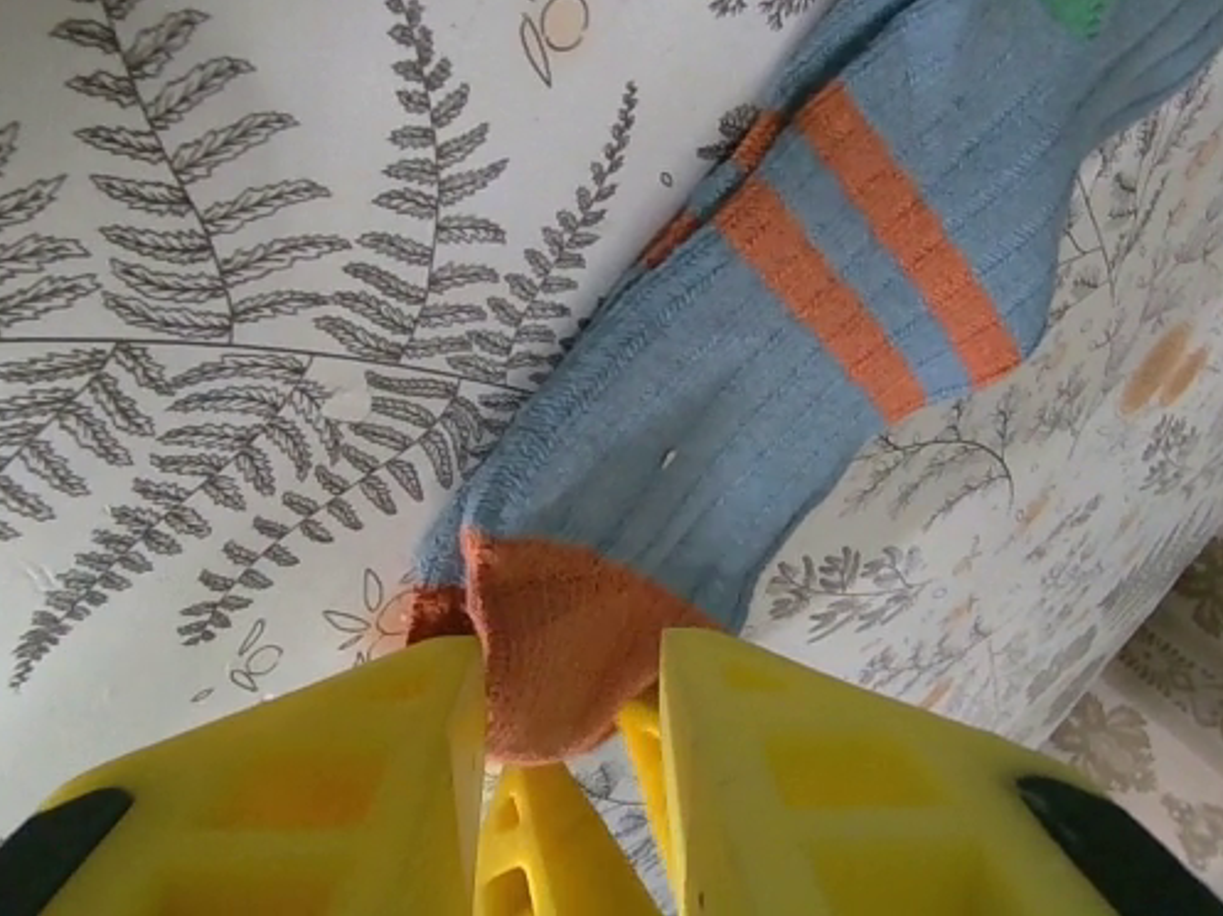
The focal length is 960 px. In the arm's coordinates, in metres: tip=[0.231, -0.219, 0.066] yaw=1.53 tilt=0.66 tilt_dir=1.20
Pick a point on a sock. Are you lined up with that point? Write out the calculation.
Sock: at (869, 279)
Spot straight below the gripper: (332, 394)
Error right in the picture ≈ 0.094 m
Error up in the picture ≈ -0.012 m (as if seen from straight overhead; perspective puts the point's pixel above the landing spot)
Picture right, in the arm's axes = (cos(yaw), sin(yaw)) = (cos(1.53), sin(1.53)) = (0.041, 0.999)
Picture up, in the arm's axes = (-sin(yaw), cos(yaw)) = (-0.999, 0.041)
Move = error right · picture right + error up · picture up = 0.094 · (0.041, 0.999) + (-0.012) · (-0.999, 0.041) = (0.016, 0.093) m
New position = tip + move = (0.231, -0.219) + (0.016, 0.093) = (0.247, -0.126) m
Length of the move = √(0.016² + 0.093²) = 0.094 m
Lined up (within 0.02 m)? 0.094 ≥ 0.02, so no
